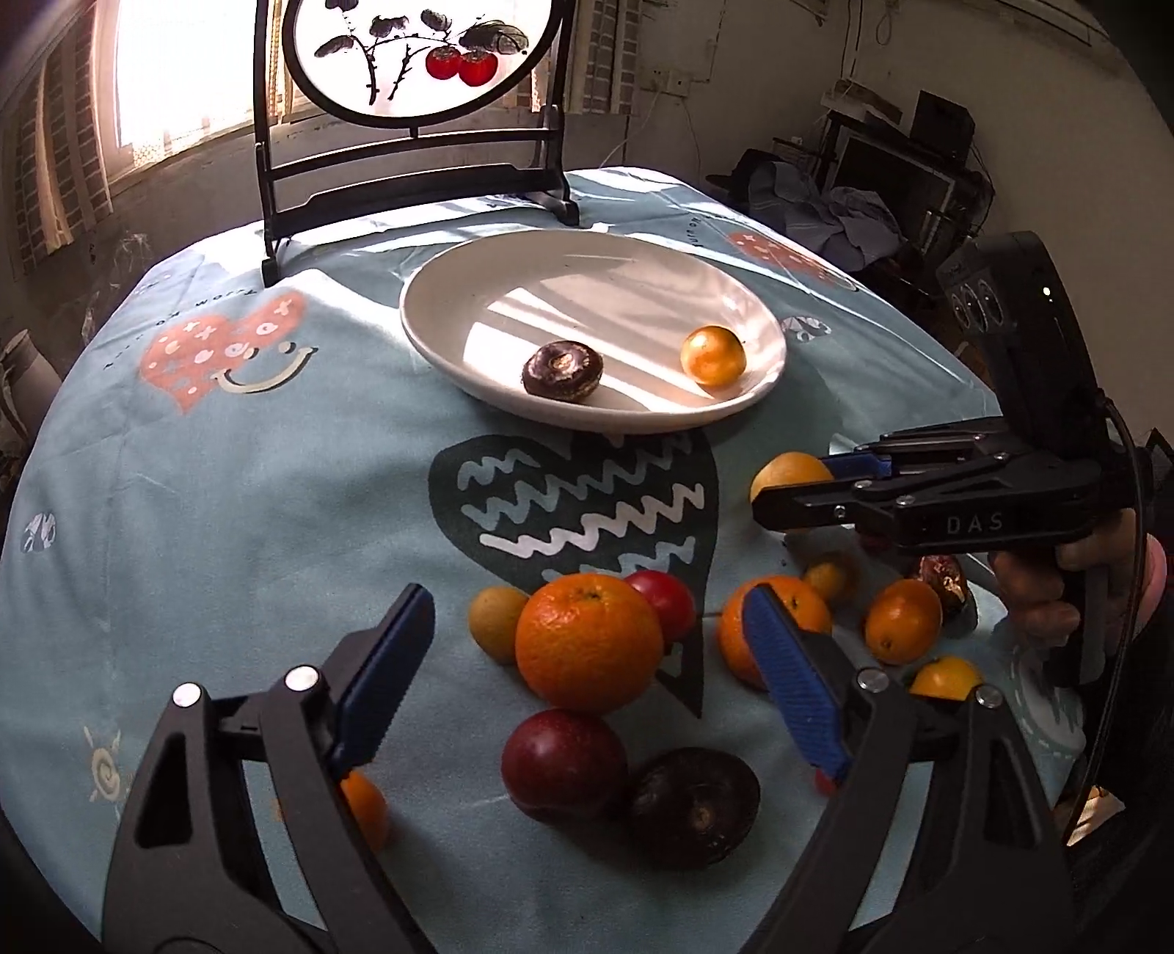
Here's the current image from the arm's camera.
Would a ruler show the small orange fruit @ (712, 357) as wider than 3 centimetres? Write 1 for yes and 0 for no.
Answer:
1
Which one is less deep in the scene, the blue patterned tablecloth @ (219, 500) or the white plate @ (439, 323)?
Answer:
The blue patterned tablecloth, by the look of it.
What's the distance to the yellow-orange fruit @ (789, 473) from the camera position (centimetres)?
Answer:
About 18.2 centimetres from the camera.
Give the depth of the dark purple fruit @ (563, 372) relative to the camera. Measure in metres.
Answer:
Roughly 0.225 metres.
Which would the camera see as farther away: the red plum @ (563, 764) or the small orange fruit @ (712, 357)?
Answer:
That would be the small orange fruit.
